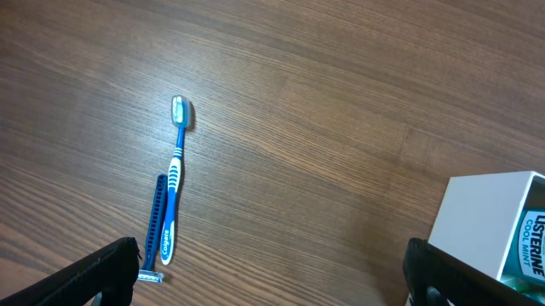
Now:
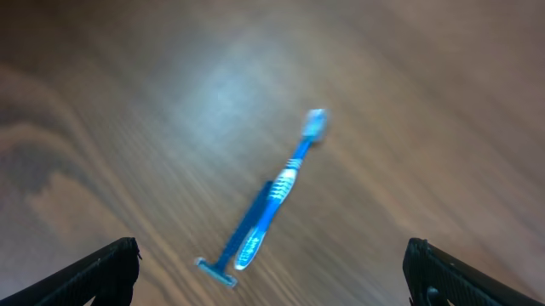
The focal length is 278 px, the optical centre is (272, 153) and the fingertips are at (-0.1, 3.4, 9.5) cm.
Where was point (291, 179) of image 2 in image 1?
[177, 167]
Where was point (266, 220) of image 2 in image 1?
[171, 210]
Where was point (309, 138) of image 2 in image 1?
[181, 125]
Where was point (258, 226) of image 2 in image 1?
[166, 218]
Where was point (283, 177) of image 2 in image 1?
[171, 166]
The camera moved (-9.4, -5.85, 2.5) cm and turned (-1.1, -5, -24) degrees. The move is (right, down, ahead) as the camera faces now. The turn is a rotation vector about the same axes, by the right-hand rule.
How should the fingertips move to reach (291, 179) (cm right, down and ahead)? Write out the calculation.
Match in image 1: (177, 167)
Lens distortion: small
With the camera's turn undone = (177, 167) rotated by (1.1, 5, 24) degrees = (206, 128)
Disparity in x = 206 - 291 = -85 px
Pixels from centre = 206 - 272 = -66 px
Depth = (focal length * move right - pixels from centre * move ahead) / disparity = (278 * (-9.4) - (-66) * 2.5) / (-85) = (-2613.2 - (-165)) / (-85) = -2448.2 / (-85) = 28.8 cm
Right of the camera = (x - centre x) * depth / focal length = (291 - 272) * 28.8 / 278 = 2.0 cm
Down from the camera = (y - centre y) * depth / focal length = (179 - 153) * 28.8 / 278 = 2.7 cm
From the fingertips = (right, down, depth) - fingertips = (2.0, 2.7, 28.8) - (-0.1, 3.4, 9.5) = (2.1, -0.7, 19.3) cm
Would the fingertips close on that exact spot? no
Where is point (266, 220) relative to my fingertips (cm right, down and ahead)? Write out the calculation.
Match in image 1: (171, 210)
Lens distortion: small
With the camera's turn undone = (171, 210) rotated by (1.1, 5, 24) degrees = (185, 163)
Disparity in x = 185 - 266 = -81 px
Pixels from centre = 185 - 272 = -87 px
Depth = (focal length * move right - pixels from centre * move ahead) / disparity = (278 * (-9.4) - (-87) * 2.5) / (-81) = (-2613.2 - (-217.5)) / (-81) = -2395.7 / (-81) = 29.6 cm
Right of the camera = (x - centre x) * depth / focal length = (266 - 272) * 29.6 / 278 = -0.6 cm
Down from the camera = (y - centre y) * depth / focal length = (220 - 153) * 29.6 / 278 = 7.1 cm
From the fingertips = (right, down, depth) - fingertips = (-0.6, 7.1, 29.6) - (-0.1, 3.4, 9.5) = (-0.5, 3.7, 20.1) cm
Would the fingertips close on that exact spot? no
